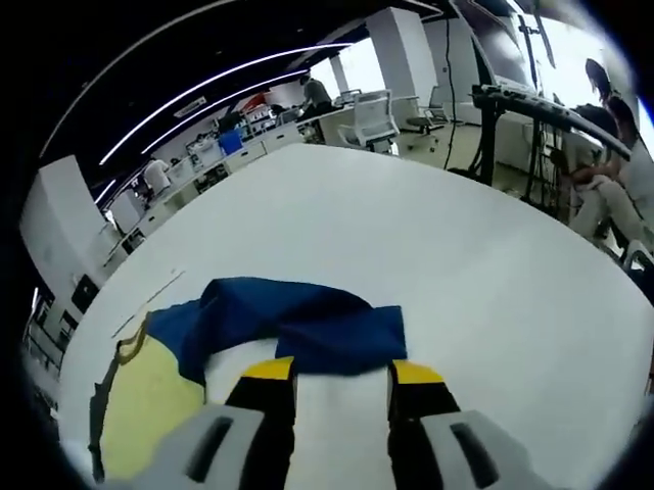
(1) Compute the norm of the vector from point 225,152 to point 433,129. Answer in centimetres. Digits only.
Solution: 338.9
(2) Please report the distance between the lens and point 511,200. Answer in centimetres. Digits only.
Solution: 20.4
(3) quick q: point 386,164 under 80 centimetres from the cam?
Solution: Yes
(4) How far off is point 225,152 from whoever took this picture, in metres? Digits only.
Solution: 1.793
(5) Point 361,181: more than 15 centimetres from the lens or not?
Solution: Yes
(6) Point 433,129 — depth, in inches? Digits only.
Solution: 120.8
